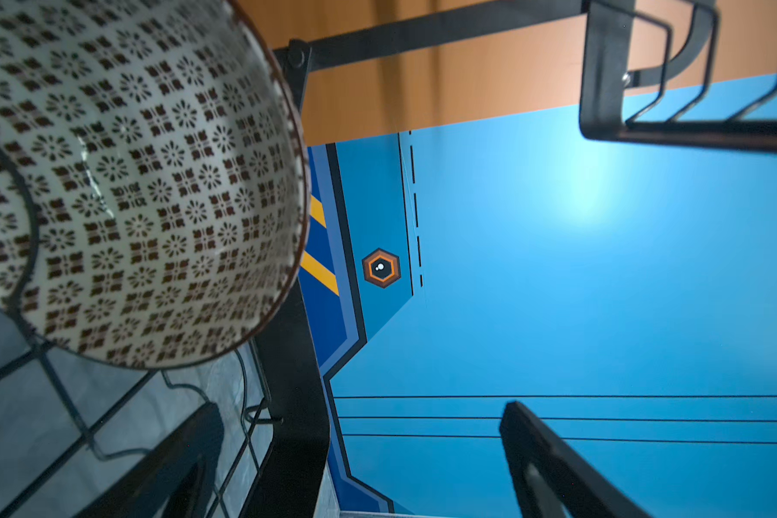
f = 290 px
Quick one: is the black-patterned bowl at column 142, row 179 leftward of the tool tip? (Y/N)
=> Y.
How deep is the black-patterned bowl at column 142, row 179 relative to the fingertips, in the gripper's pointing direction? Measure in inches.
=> 2.5 inches or so.
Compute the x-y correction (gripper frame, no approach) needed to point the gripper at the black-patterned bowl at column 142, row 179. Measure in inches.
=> Shift 4.0 inches to the left and 2.3 inches up.
